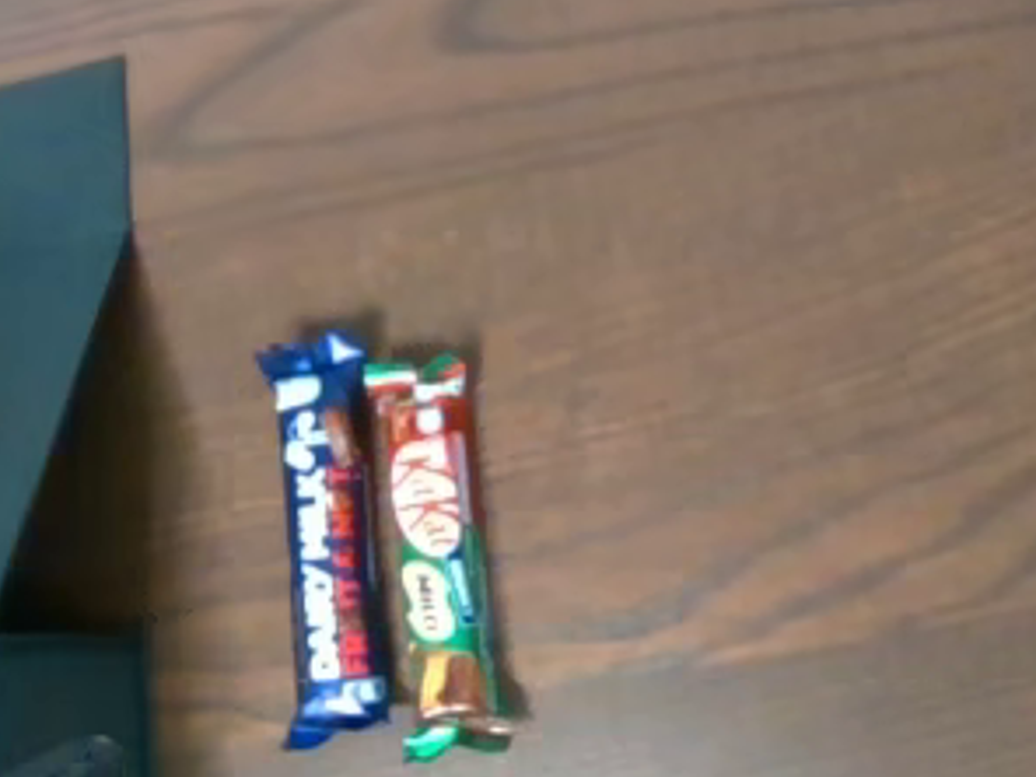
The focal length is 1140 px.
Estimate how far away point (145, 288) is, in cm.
45.8
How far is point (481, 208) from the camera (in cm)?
43.4
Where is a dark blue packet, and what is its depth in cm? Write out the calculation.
Pixel: (313, 372)
Edge pixels: (309, 346), (337, 730)
Size in the image = √((337 - 309)² + (730 - 346)²) = 385 px
Real size ≈ 13.8 cm
Distance = focal length × real size / size in the image = 1140 × 13.8 / 385 = 40.9 cm
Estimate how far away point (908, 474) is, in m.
0.39
